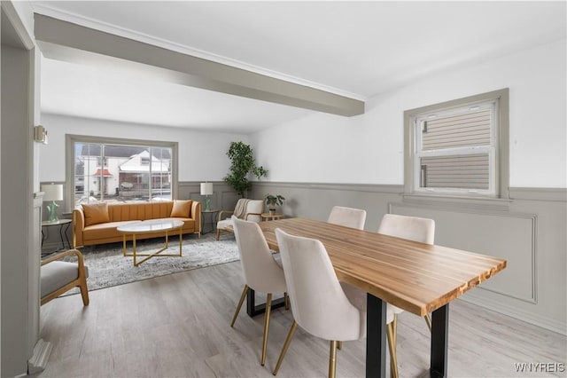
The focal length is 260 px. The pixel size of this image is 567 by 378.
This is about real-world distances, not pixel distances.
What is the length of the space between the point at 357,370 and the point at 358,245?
78cm

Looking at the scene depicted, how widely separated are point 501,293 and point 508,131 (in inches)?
59.0

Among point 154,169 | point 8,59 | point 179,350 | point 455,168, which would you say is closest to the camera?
point 8,59

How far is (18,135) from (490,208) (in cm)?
369

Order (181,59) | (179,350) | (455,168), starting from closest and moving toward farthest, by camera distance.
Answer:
1. (179,350)
2. (181,59)
3. (455,168)

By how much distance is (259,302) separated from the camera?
264cm

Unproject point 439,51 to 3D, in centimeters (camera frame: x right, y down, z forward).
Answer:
(140, -123, 233)

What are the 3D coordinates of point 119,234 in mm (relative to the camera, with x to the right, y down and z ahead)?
(-2822, 783, 4492)

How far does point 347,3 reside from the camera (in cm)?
172

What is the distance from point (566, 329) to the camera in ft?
6.87

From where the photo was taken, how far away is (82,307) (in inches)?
97.8

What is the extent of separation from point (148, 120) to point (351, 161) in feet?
12.8

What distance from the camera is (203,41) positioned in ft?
7.06

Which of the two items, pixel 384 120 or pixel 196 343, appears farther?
pixel 384 120

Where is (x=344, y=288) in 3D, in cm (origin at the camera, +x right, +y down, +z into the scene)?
(39, 64, 168)

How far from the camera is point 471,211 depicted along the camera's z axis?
2635mm

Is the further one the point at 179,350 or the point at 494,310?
the point at 494,310

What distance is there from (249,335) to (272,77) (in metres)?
2.43

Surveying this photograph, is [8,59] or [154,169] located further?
[154,169]

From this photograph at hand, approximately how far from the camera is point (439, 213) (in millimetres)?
2887

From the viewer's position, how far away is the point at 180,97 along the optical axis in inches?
145

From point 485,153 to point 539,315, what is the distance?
1.49m

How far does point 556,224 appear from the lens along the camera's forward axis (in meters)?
2.15
